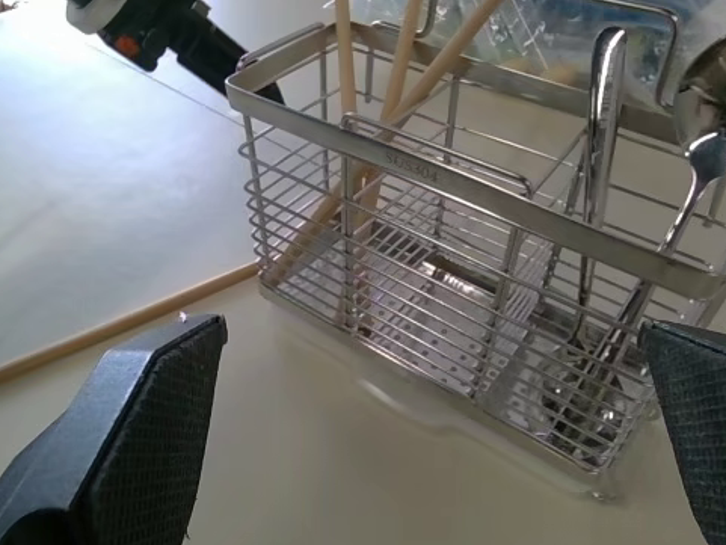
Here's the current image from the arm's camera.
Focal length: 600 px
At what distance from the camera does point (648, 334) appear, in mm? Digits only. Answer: 102
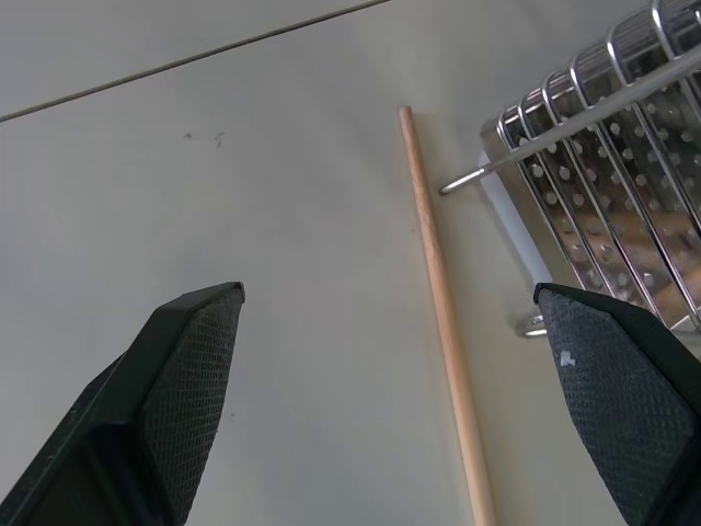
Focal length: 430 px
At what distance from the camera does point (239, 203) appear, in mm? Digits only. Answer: 146
